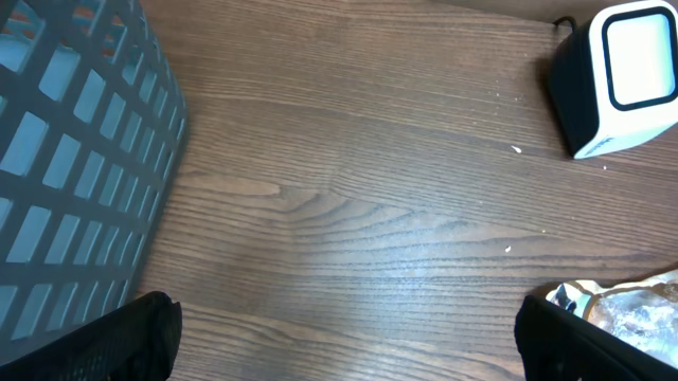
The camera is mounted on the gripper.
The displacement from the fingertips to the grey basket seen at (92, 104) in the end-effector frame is 12.9 cm to the left, 3.5 cm up and 10.9 cm forward.
